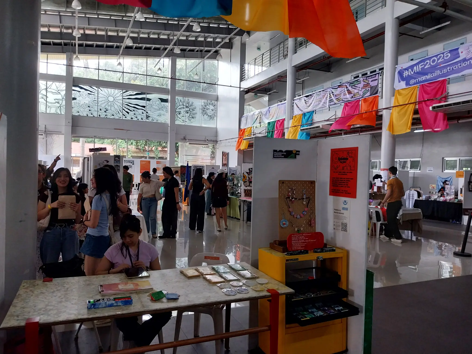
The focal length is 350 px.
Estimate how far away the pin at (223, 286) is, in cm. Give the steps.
Opposite edges: (217, 286), (229, 284)
Physical span ≈ 8.5 cm
Span in pixels = √((229 - 217)² + (286 - 284)²) = 12 px
Depth = focal length × physical span / span in pixels = 350 × 8.5 / 12 = 247.9 cm
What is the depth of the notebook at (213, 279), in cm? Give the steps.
Opposite edges: (202, 275), (224, 281)
Physical span ≈ 17.1 cm
Span in pixels = √((224 - 202)² + (281 - 275)²) = 23 px
Depth = focal length × physical span / span in pixels = 350 × 17.1 / 23 = 260.2 cm
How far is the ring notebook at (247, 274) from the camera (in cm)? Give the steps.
Opposite edges: (236, 271), (257, 277)
Physical span ≈ 17.2 cm
Span in pixels = √((257 - 236)² + (277 - 271)²) = 22 px
Depth = focal length × physical span / span in pixels = 350 × 17.2 / 22 = 273.6 cm
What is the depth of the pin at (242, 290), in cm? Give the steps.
Opposite edges: (235, 289), (248, 289)
Physical span ≈ 9.1 cm
Span in pixels = 248 - 235 = 13 px
Depth = focal length × physical span / span in pixels = 350 × 9.1 / 13 = 245.0 cm
